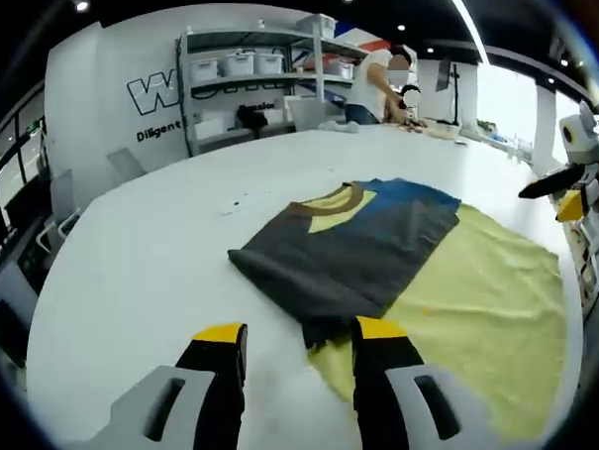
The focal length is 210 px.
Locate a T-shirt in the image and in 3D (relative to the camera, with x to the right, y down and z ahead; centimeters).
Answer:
(375, 248), at (8.4, 2.5, 22.0)

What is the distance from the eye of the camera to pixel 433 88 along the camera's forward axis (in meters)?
3.850

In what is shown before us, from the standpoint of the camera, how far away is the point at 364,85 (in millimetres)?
1228

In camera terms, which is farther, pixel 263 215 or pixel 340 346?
pixel 263 215

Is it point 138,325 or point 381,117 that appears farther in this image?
point 381,117

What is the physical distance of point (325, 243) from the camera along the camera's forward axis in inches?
9.25

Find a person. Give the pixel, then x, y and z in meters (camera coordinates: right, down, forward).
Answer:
[375,84], at (0.546, -1.012, 1.196)

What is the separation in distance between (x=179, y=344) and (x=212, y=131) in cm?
193.6

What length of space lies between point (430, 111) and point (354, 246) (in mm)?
5992

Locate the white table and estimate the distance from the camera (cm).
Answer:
(148,258), 23.5 cm

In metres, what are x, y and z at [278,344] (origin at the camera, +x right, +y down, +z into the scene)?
(-0.016, 0.090, 0.140)

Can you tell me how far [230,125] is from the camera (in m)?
2.036

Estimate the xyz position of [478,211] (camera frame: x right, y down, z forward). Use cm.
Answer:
(31.4, -2.5, 26.8)

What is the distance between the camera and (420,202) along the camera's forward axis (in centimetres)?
29.9

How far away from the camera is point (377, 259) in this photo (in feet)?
0.675

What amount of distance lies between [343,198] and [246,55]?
6.619 feet

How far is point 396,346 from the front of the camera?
7.2 cm

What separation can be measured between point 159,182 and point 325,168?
1.593 feet

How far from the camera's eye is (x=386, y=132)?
0.997 m
